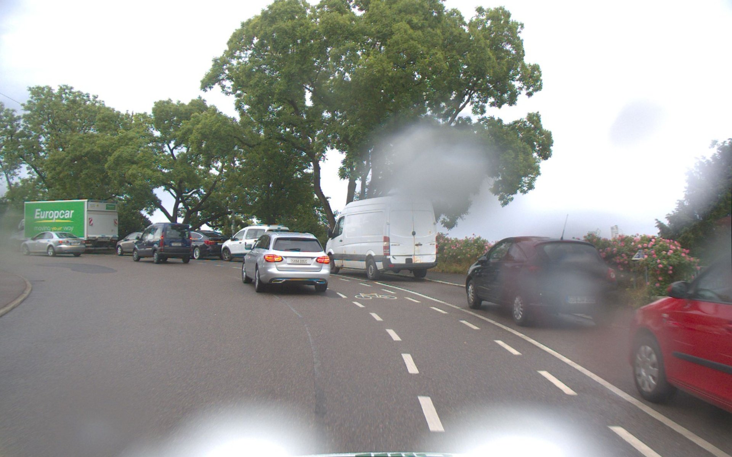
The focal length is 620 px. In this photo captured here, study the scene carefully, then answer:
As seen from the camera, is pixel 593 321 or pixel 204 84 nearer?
pixel 593 321

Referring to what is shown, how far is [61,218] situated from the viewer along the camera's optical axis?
41.3 meters

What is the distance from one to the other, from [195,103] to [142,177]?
692 cm

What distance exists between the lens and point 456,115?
29.7 metres

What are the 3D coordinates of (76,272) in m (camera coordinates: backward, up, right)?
(-23.01, -1.70, -11.04)

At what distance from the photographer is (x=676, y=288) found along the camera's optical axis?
5.17 metres

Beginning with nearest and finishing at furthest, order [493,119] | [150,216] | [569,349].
[569,349] < [493,119] < [150,216]

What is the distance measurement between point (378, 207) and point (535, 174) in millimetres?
10009

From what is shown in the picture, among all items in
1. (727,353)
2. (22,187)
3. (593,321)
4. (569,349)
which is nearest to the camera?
(727,353)

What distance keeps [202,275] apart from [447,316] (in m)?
11.5

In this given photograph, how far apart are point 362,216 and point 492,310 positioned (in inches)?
373

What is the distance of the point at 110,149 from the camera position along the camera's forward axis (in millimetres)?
42794

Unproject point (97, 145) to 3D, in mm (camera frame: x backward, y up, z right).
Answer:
(-42528, 5205, -18993)

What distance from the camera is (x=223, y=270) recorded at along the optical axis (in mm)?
22770

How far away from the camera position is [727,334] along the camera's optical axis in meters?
4.67

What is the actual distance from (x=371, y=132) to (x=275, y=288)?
12513 mm

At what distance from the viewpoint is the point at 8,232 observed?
49.3 meters

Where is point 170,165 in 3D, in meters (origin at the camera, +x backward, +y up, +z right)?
(-38.81, 3.60, -12.68)

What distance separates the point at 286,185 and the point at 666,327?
36769mm

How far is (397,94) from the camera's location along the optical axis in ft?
88.9

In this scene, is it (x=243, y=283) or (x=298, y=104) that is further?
(x=298, y=104)

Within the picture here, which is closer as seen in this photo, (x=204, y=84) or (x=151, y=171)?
(x=204, y=84)

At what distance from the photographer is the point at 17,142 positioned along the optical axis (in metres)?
57.0
